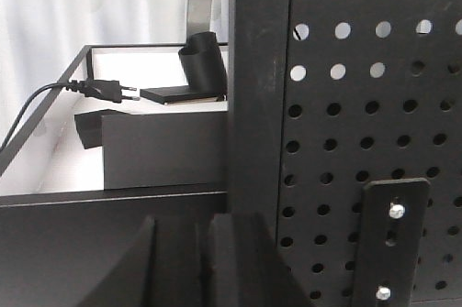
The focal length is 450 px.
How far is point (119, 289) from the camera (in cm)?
7.3
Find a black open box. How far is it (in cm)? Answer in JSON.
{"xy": [94, 197], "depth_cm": 22.6}
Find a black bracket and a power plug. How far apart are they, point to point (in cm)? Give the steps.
Black bracket: at (390, 252), depth ≈ 20.6 cm
Power plug: at (103, 90), depth ≈ 40.8 cm
Gap across the image ≈ 19.8 cm
Depth gap = 40.8 − 20.6 = 20.2 cm
Straight-line distance = √(gap across the image² + depth gap²) = √(19.8² + 20.2²) = 28.3 cm
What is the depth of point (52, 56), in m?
0.886
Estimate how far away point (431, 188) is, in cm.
20.0
